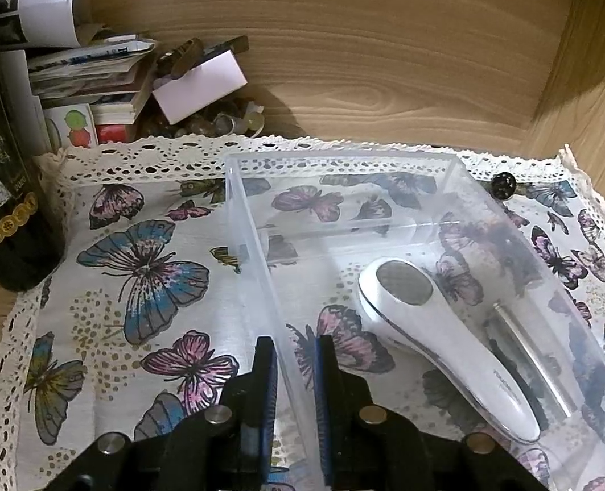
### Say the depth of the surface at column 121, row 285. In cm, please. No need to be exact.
20 centimetres

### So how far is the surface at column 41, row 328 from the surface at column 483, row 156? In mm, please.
450 millimetres

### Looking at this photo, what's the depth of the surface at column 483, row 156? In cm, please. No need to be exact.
36 centimetres

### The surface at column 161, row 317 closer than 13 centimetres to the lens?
No

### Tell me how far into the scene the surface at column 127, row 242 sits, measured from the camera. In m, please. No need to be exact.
0.22 metres

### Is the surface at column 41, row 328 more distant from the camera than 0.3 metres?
No

